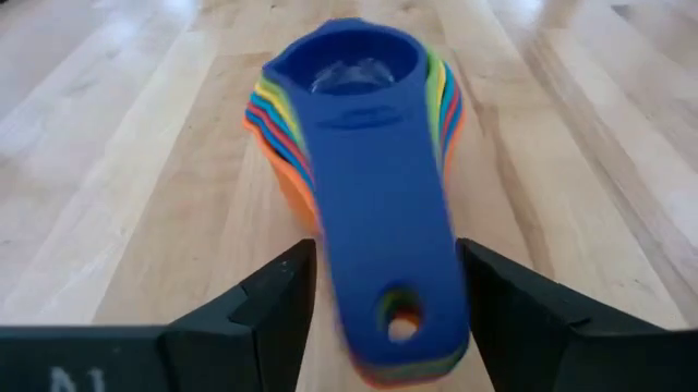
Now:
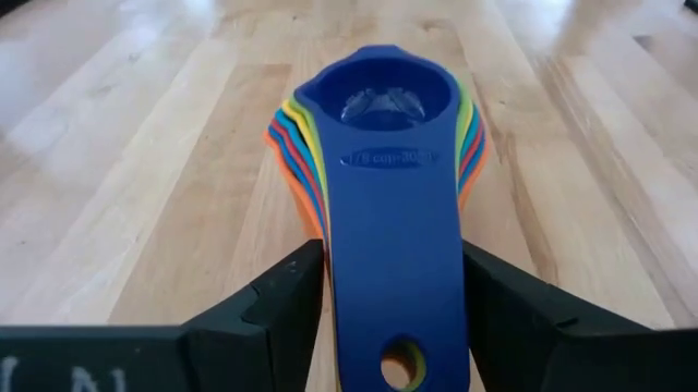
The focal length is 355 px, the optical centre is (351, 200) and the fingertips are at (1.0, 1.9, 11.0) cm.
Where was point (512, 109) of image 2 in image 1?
[493, 82]
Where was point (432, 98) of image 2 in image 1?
[400, 64]
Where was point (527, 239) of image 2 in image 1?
[513, 208]
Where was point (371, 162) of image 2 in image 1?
[345, 122]
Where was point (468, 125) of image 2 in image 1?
[442, 89]
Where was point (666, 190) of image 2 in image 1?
[649, 152]
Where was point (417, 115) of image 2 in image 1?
[387, 84]
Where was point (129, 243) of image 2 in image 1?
[114, 236]
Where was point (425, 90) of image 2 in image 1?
[394, 58]
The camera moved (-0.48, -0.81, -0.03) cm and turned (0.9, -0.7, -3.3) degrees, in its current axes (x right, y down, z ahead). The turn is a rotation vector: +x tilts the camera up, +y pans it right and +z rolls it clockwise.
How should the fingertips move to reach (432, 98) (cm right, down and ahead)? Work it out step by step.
In image 1: (400, 64)
Lens distortion: small
With the camera's turn undone = (400, 64) rotated by (-0.9, 0.7, 3.3) degrees = (412, 73)
Parallax in y = 73 - 98 = -25 px
Pixels from centre = 73 - 200 = -127 px
Depth = (focal length × move down - pixels from centre × move ahead) / parallax = (355 × (-0.81) - (-127) × (-0.03)) / (-25) = (-287.55 - 3.81) / (-25) = -291.36 / (-25) = 11.7 cm
Right of the camera = (x - centre x) × depth / focal length = (432 - 351) × 11.7 / 355 = 2.7 cm
Down from the camera = (y - centre y) × depth / focal length = (98 - 200) × 11.7 / 355 = -3.4 cm
Offset = (right, down, depth) - fingertips = (2.7, -3.4, 11.7) - (1.0, 1.9, 11.0) = (1.7, -5.3, 0.7) cm
Is that point where the fingertips would close? no
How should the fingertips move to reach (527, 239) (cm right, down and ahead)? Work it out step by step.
In image 1: (513, 208)
Lens distortion: small
With the camera's turn undone = (513, 208) rotated by (-0.9, 0.7, 3.3) degrees = (517, 223)
Parallax in y = 223 - 239 = -16 px
Pixels from centre = 223 - 200 = 23 px
Depth = (focal length × move down - pixels from centre × move ahead) / parallax = (355 × (-0.81) - 23 × (-0.03)) / (-16) = (-287.55 - (-0.69)) / (-16) = -286.86 / (-16) = 17.9 cm
Right of the camera = (x - centre x) × depth / focal length = (527 - 351) × 17.9 / 355 = 8.9 cm
Down from the camera = (y - centre y) × depth / focal length = (239 - 200) × 17.9 / 355 = 2.0 cm
Offset = (right, down, depth) - fingertips = (8.9, 2.0, 17.9) - (1.0, 1.9, 11.0) = (7.9, 0.1, 6.9) cm
Is that point where the fingertips would close? no
